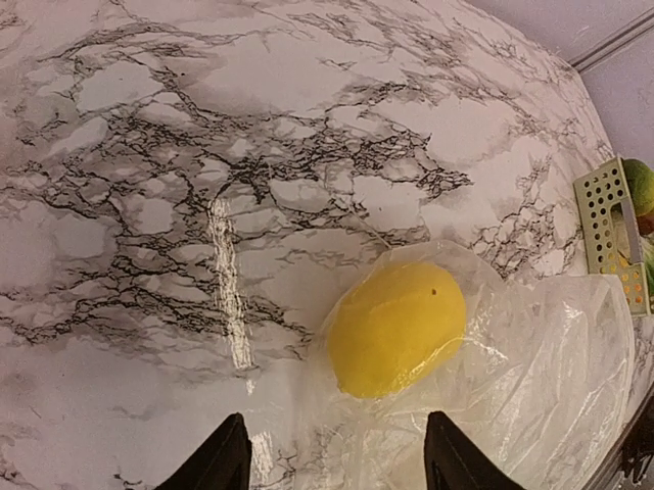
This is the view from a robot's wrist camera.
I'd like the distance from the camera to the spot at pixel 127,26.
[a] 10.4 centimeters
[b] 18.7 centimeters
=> [b] 18.7 centimeters
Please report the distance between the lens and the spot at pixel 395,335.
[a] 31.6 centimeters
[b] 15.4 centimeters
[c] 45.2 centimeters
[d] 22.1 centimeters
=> [b] 15.4 centimeters
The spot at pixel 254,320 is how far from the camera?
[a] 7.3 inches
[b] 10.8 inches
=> [a] 7.3 inches
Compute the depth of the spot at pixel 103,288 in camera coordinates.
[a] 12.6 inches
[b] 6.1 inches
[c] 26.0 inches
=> [b] 6.1 inches
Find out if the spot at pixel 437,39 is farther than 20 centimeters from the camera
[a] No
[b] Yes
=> [b] Yes
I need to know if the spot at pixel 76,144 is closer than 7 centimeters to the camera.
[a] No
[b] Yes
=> [a] No
